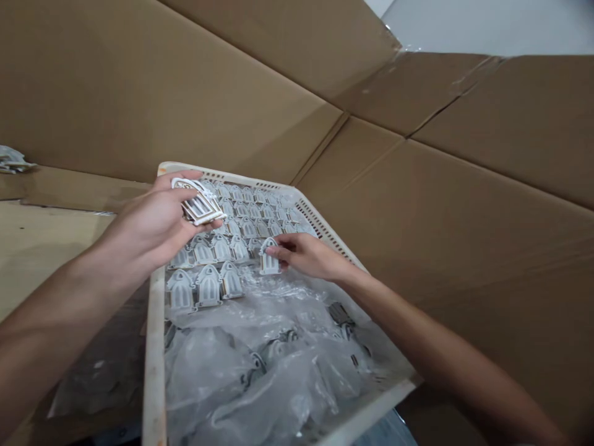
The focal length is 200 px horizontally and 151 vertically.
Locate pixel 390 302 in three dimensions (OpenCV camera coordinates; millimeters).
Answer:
(108, 126, 259)

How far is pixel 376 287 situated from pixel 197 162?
591 mm

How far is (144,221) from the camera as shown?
0.413 feet

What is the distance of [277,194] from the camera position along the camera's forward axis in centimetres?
62.3

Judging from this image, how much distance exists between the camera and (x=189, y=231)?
0.659 ft

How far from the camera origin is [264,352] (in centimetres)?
25.3

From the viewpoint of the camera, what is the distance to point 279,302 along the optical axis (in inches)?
12.64

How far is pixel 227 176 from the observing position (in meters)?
0.511

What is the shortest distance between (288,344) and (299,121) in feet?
2.228

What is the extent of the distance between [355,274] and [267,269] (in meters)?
0.129

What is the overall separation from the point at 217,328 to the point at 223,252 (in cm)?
15.7

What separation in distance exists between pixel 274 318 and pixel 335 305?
17.1cm

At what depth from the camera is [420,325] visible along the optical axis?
259 mm

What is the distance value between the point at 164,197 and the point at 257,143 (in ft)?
1.714

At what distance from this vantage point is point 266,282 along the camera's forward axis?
0.345 meters

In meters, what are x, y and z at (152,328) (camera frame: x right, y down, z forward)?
(-0.143, 0.140, 0.170)

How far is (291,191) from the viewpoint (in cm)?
64.7

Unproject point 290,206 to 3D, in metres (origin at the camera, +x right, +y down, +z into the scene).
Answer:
(-0.023, -0.068, 0.623)
